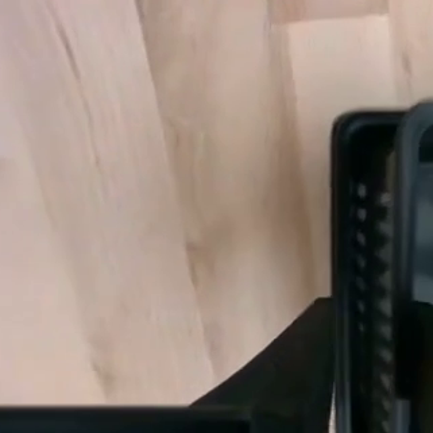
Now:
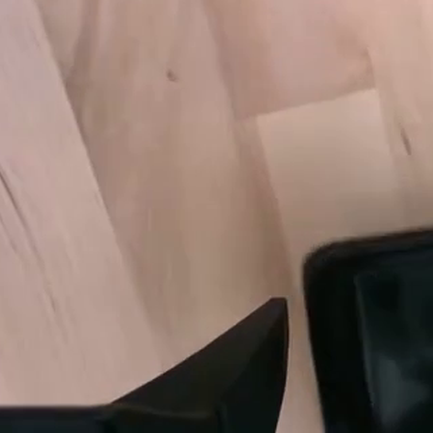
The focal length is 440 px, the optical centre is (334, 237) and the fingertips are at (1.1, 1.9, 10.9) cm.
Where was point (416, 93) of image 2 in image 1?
[419, 26]
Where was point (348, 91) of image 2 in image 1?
[366, 12]
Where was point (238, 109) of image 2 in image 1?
[273, 14]
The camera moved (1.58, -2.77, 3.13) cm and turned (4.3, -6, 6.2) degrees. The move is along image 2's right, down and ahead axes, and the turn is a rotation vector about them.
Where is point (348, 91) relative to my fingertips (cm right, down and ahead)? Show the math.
Match in image 1: (366, 12)
Lens distortion: small
Corrected for the turn = (366, 12) rotated by (-4.3, 6, -6.2) degrees = (389, 46)
Shift in y = 46 − 91 = -45 px
Pixels from centre = 46 − 237 = -191 px
Depth = (focal length × move down − pixels from centre × move ahead) ÷ shift = (440 × (-2.77) − (-191) × 3.13) ÷ (-45) = (-1218.8 − (-597.83)) ÷ (-45) = -620.97 ÷ (-45) = 13.8 cm
Right of the camera = (x − centre x) × depth ÷ focal length = (348 − 334) × 13.8 ÷ 440 = 0.4 cm
Down from the camera = (y − centre y) × depth ÷ focal length = (91 − 237) × 13.8 ÷ 440 = -4.6 cm
From the fingertips = (right, down, depth) − fingertips = (0.4, -4.6, 13.8) − (1.1, 1.9, 10.9) = (-0.7, -6.5, 2.9) cm
Would closing now pinch that exact spot? no
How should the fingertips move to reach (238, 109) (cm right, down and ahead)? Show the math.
Match in image 1: (273, 14)
Lens distortion: small
Corrected for the turn = (273, 14) rotated by (-4.3, 6, -6.2) degrees = (300, 61)
Shift in x = 300 − 238 = 62 px
Pixels from centre = 300 − 334 = -34 px
Depth = (focal length × move right − pixels from centre × move ahead) ÷ shift = (440 × 1.58 − (-34) × 3.13) ÷ 62 = (695.2 − (-106.42)) ÷ 62 = 801.62 ÷ 62 = 12.9 cm
Right of the camera = (x − centre x) × depth ÷ focal length = (238 − 334) × 12.9 ÷ 440 = -2.8 cm
Down from the camera = (y − centre y) × depth ÷ focal length = (109 − 237) × 12.9 ÷ 440 = -3.8 cm
From the fingertips = (right, down, depth) − fingertips = (-2.8, -3.8, 12.9) − (1.1, 1.9, 10.9) = (-3.9, -5.7, 2.0) cm
Would closing now pinch that exact spot? no
